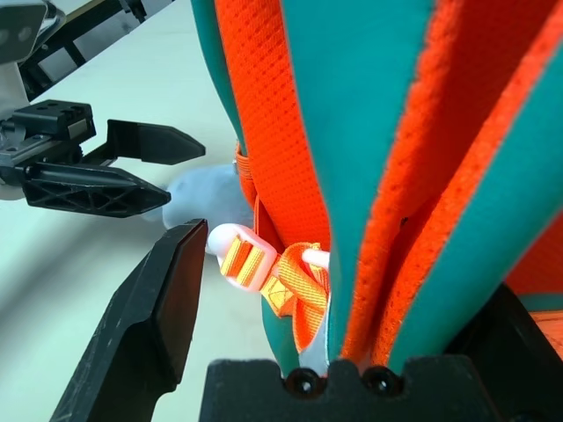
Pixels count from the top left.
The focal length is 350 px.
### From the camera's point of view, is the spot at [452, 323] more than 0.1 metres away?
No.

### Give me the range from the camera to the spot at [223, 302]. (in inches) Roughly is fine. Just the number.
10

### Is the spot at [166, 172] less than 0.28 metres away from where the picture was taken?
No.

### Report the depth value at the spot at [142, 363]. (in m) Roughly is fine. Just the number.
0.08

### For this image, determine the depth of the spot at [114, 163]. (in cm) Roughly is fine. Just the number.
43

